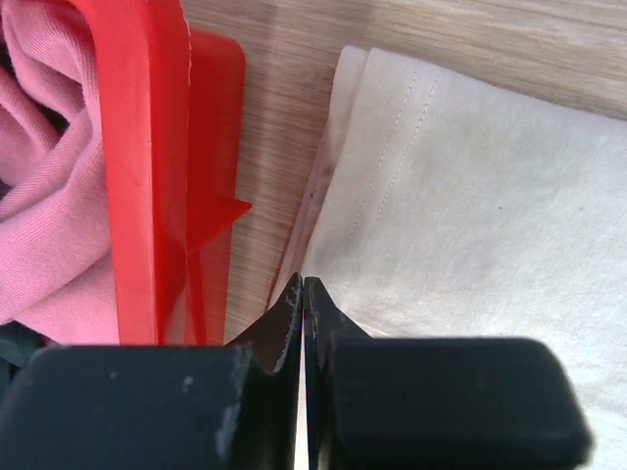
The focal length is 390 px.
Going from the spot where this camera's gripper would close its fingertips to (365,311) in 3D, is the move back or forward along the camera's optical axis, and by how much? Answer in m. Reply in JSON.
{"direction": "forward", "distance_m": 0.022}

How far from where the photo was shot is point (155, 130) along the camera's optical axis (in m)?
0.079

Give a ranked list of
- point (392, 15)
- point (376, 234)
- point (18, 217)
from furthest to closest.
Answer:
point (376, 234) → point (392, 15) → point (18, 217)

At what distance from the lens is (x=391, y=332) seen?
172mm

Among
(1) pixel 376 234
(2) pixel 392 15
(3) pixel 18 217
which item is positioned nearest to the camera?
(3) pixel 18 217

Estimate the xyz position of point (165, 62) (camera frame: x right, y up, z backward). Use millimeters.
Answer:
(-30, 35, -76)

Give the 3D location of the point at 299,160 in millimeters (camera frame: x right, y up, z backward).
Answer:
(-6, 31, -154)

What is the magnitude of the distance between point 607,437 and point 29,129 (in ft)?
0.801

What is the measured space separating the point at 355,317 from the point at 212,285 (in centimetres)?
6.5

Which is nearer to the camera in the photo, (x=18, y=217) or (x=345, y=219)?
(x=18, y=217)

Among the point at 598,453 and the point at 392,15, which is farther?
the point at 598,453

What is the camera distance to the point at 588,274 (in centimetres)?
13.8

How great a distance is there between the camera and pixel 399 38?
0.128 meters

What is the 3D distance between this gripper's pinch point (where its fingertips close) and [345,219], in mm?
31

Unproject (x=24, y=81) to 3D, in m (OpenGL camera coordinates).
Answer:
(-0.085, 0.046, -0.111)

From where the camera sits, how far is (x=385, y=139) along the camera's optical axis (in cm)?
14.1

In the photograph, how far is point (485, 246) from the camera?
0.477ft

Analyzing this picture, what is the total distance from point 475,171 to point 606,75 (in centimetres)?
4.6

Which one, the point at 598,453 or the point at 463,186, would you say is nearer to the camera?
the point at 463,186

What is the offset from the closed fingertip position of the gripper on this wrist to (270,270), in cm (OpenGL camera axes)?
(-1.7, 0.3, -2.9)

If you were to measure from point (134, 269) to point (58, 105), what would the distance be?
0.198 feet

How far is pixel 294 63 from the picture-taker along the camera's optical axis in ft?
0.461

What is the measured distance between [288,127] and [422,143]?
0.051 m

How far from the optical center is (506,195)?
0.447ft

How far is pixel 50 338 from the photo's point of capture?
15.9 centimetres

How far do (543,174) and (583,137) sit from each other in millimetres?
16

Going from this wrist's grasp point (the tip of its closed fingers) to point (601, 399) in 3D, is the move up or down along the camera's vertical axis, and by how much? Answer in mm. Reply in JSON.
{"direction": "down", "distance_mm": 48}
